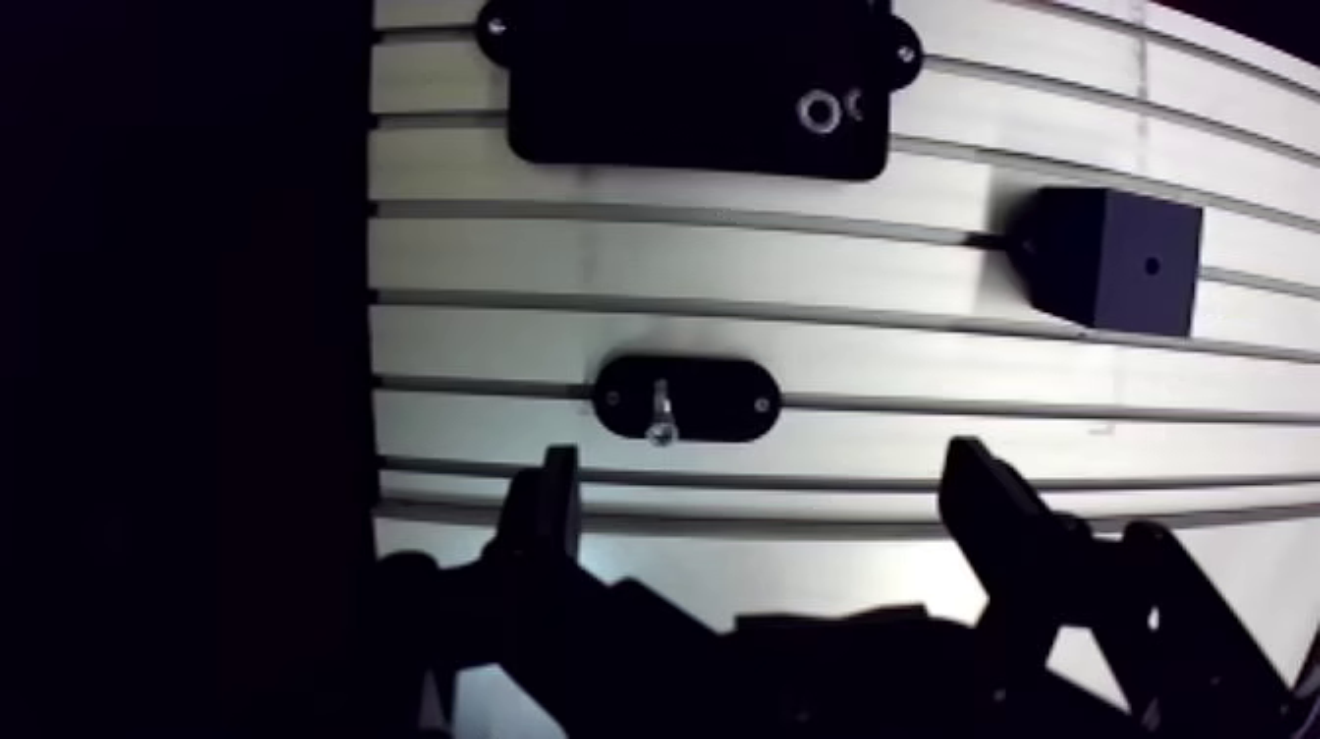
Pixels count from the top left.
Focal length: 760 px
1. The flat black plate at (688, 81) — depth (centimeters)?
37.5cm
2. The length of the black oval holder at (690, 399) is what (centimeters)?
10.6cm
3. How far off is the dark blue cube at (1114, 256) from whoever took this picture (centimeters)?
32.9cm
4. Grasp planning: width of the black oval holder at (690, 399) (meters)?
0.046m
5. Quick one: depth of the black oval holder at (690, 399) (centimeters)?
40.7cm
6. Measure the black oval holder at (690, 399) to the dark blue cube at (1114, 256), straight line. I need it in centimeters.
24.4cm
